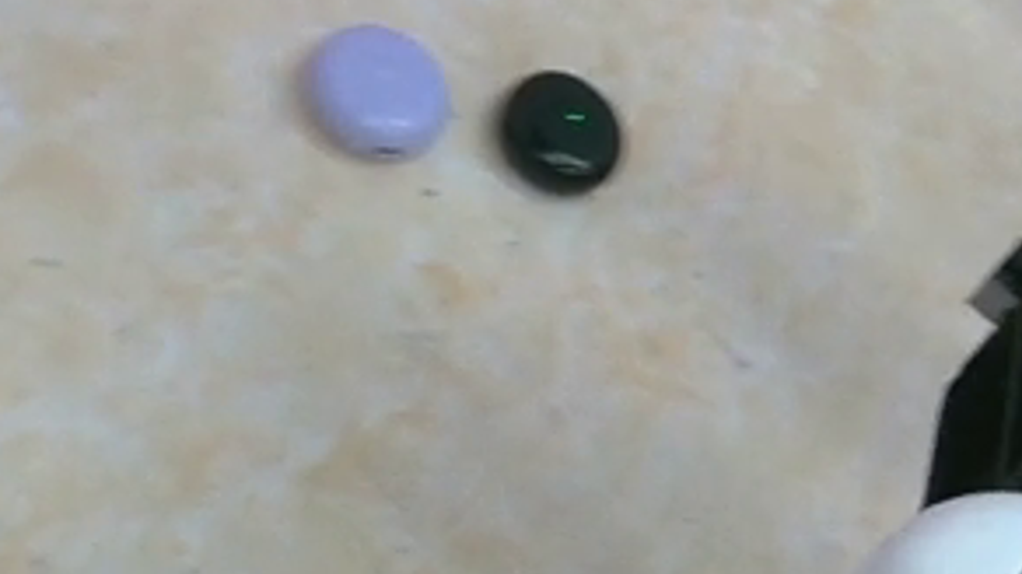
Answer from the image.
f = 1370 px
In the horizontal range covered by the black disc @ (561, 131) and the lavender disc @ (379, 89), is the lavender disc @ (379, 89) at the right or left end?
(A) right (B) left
B
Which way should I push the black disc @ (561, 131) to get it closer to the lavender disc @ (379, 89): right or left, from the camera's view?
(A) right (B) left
B
